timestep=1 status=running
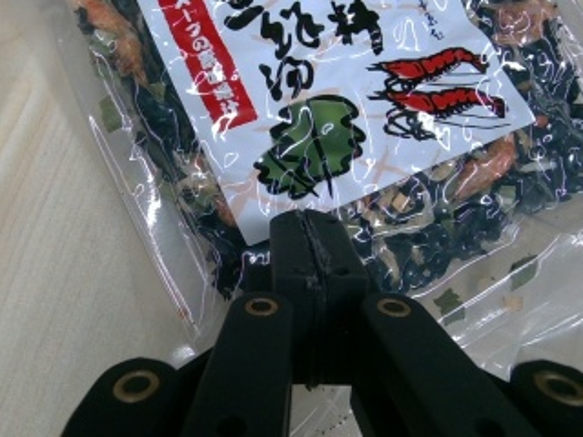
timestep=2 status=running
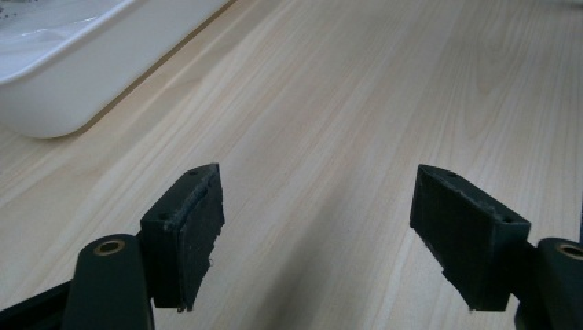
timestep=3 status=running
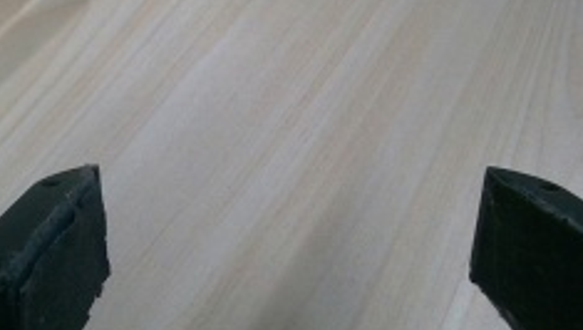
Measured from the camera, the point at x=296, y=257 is 15.5 centimetres away.
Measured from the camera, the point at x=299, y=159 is 17.0 centimetres away.
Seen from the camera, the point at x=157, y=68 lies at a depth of 17.8 centimetres.
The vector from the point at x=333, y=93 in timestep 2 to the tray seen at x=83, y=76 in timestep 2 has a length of 14.0 centimetres.
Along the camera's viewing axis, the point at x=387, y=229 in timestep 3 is 16.3 centimetres out.
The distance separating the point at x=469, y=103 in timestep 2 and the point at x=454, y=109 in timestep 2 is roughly 1.4 centimetres.
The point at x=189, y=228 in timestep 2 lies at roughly 7.1 centimetres from the camera.
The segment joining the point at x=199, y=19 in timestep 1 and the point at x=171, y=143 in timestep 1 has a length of 4.1 centimetres.
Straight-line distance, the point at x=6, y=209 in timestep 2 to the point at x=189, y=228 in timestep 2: 13.9 centimetres.
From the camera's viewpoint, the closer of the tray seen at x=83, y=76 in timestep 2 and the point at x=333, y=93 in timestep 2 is the tray seen at x=83, y=76 in timestep 2.
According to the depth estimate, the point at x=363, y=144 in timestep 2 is 18.0 centimetres from the camera.
